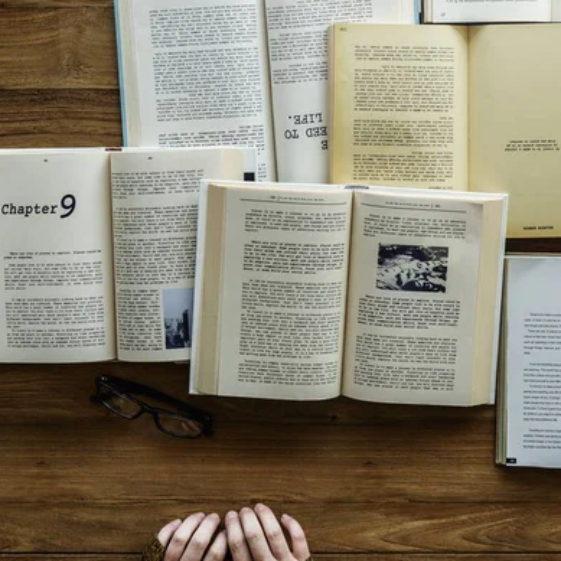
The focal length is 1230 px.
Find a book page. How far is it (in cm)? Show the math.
Location: (413, 297)
Endpoints: (407, 403), (418, 196)
Apparent span = sqrt((418 - 407)**2 + (403 - 196)**2) = 207 px
Actual span ~ 21.2 cm
Distance from the camera = focal length * actual span / apparent span = 1230 * 21.2 / 207 = 126.0 cm
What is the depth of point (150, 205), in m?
1.249
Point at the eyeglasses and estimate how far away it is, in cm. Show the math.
Location: (136, 407)
Endpoints: (95, 384), (211, 430)
Apparent span = sqrt((211 - 95)**2 + (430 - 384)**2) = 125 px
Actual span ~ 13.0 cm
Distance from the camera = focal length * actual span / apparent span = 1230 * 13.0 / 125 = 127.9 cm
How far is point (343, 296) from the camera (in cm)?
126.3
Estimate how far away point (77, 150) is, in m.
1.252
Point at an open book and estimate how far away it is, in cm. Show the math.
Location: (346, 294)
Endpoints: (196, 292), (499, 297)
Apparent span = sqrt((499 - 196)**2 + (297 - 292)**2) = 303 px
Actual span ~ 31.0 cm
Distance from the camera = focal length * actual span / apparent span = 1230 * 31.0 / 303 = 125.8 cm
